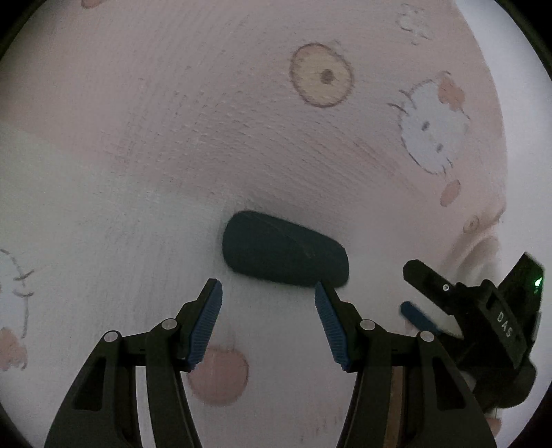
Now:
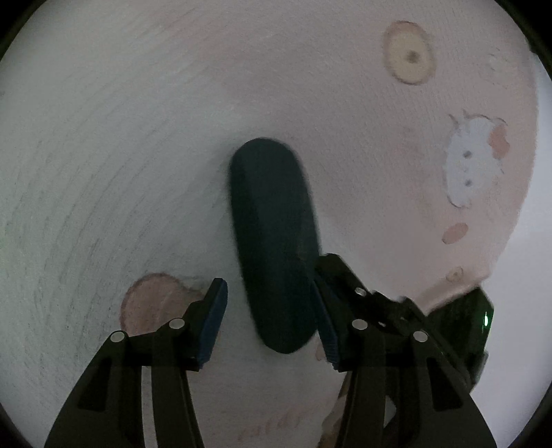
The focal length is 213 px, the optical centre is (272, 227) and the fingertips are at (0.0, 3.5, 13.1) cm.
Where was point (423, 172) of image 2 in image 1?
[390, 165]
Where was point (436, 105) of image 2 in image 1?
[371, 105]
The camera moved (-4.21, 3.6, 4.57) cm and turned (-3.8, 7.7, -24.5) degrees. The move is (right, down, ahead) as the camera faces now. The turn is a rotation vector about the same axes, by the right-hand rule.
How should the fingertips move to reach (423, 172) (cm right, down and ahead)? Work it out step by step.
Same point in image 1: (390, 165)
Lens distortion: too large to triangulate
Estimated depth ≈ 20.7 cm
Right of the camera ≈ 18.4 cm
Down from the camera ≈ -6.8 cm
Offset = (right, down, depth) - fingertips = (18.4, -6.8, 20.7) - (0.0, 3.5, 13.1) = (18.4, -10.3, 7.6) cm
Between the fingers? no
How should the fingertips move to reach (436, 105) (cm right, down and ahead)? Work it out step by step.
Same point in image 1: (371, 105)
Lens distortion: too large to triangulate
Estimated depth ≈ 14.8 cm
Right of the camera ≈ 17.5 cm
Down from the camera ≈ -13.2 cm
Offset = (right, down, depth) - fingertips = (17.5, -13.2, 14.8) - (0.0, 3.5, 13.1) = (17.5, -16.7, 1.7) cm
Between the fingers? no
